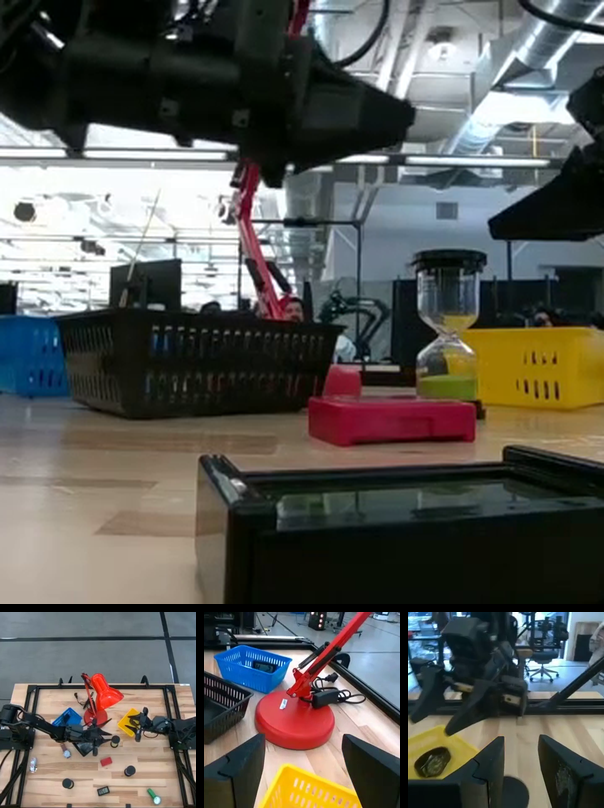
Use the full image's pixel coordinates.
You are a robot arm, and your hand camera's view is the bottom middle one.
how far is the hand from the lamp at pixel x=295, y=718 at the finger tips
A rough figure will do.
196 mm
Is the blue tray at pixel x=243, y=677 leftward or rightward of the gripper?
left
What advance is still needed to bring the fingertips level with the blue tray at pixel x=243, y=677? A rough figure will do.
300 mm
